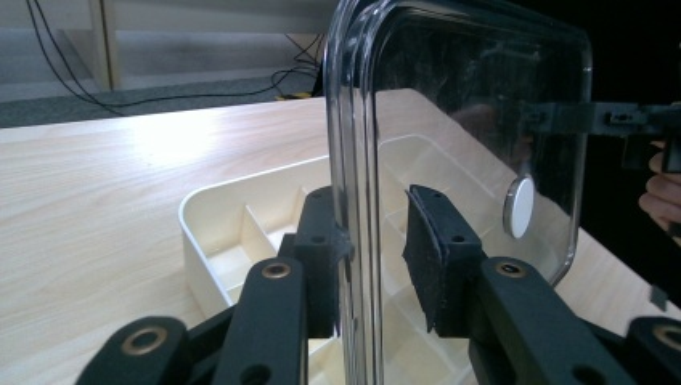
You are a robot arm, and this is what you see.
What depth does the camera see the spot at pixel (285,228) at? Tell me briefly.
The depth is 338mm.

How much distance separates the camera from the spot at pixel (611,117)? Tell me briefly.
I'd say 264mm.

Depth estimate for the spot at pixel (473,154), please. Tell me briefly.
Estimated at 212mm.

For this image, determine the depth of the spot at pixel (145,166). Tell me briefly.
Around 341mm.

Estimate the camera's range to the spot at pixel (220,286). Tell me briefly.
203mm, roughly.

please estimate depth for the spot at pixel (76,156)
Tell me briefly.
About 322mm from the camera.

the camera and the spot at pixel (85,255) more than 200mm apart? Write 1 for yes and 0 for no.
1

